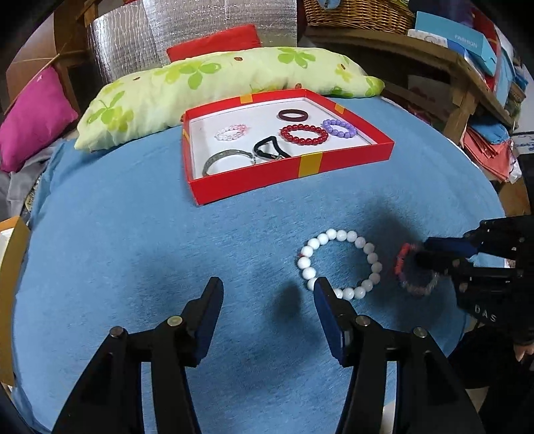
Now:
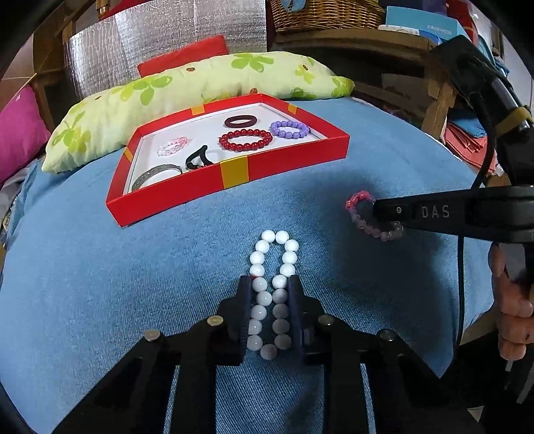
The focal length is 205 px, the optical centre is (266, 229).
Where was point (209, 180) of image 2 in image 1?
[288, 169]
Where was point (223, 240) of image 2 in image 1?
[309, 221]
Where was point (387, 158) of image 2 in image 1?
[420, 163]
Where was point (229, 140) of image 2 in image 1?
[291, 133]
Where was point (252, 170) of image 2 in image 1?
[322, 164]
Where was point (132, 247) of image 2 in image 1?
[217, 224]
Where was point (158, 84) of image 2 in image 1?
[206, 70]
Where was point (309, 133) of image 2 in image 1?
[356, 133]
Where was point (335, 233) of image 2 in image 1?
[390, 221]
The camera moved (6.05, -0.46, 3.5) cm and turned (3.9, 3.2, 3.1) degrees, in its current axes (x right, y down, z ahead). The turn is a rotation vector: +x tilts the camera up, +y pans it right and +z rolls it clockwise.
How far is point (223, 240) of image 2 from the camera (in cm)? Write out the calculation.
In image 1: (309, 221)
Lens distortion: small
Without the rotation = (309, 221) rotated by (-3.9, -3.2, -3.1) degrees = (297, 233)
Disparity in x = 297 - 223 = 74 px
Pixels from centre = 297 - 266 = 31 px
Depth = (focal length · move right - pixels from centre · move ahead) / disparity = (205 · 6.05 - 31 · 3.5) / 74 = (1240.25 - 108.5) / 74 = 1131.75 / 74 = 15.3 cm
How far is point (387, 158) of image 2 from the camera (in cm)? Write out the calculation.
In image 1: (420, 163)
Lens distortion: too large to triangulate
Depth by eye ≈ 22.9 cm
